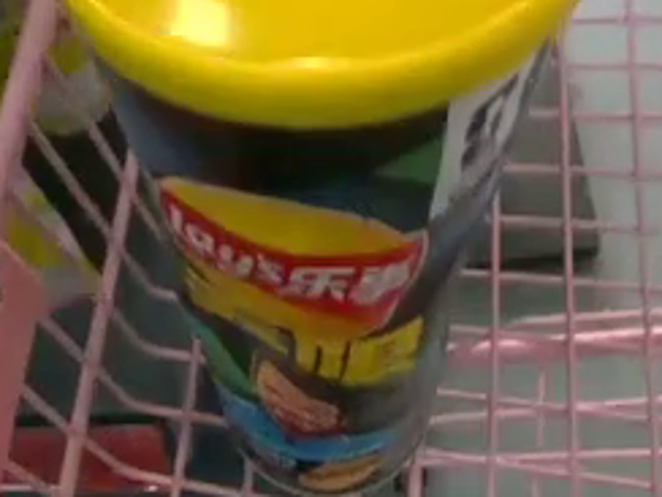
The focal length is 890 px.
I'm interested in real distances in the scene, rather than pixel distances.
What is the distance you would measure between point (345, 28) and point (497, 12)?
0.051ft

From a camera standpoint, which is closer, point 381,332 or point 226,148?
point 226,148

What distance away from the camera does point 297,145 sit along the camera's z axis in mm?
101

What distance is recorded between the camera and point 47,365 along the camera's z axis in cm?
44.2

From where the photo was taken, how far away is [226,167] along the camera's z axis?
10.8cm

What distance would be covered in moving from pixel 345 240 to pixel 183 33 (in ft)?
0.127

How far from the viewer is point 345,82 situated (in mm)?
93

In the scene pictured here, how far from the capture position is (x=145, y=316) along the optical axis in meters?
0.445

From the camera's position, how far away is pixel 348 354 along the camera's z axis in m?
0.156

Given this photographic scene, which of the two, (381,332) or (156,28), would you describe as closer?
(156,28)

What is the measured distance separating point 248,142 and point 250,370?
85mm

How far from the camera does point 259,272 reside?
132mm

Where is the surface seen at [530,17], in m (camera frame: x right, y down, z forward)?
(0.020, -0.024, 0.096)

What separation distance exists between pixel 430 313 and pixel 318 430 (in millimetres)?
53

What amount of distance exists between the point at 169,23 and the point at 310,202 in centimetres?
2.9

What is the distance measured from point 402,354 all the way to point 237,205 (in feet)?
0.198

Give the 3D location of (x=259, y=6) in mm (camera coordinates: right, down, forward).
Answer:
(-8, -25, 95)

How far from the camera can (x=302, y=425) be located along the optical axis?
0.195m

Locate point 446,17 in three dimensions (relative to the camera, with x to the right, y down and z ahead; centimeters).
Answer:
(1.2, -2.3, 9.4)

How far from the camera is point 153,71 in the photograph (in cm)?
9.5
